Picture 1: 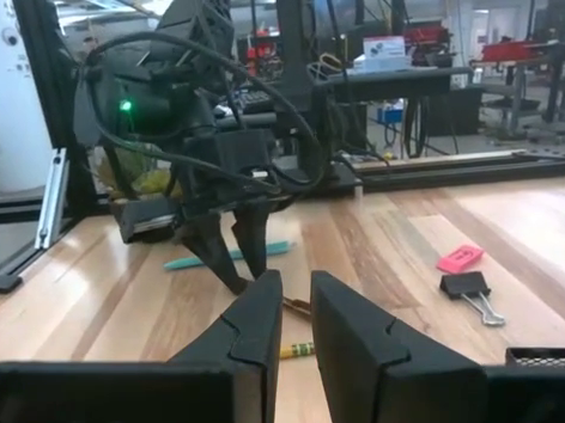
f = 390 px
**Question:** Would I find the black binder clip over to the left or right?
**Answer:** right

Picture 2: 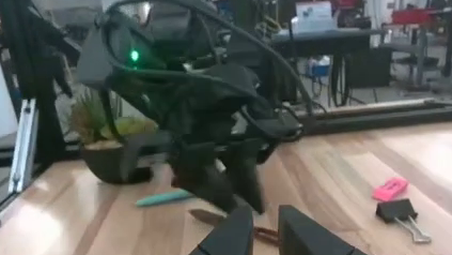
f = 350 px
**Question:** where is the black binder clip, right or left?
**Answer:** right

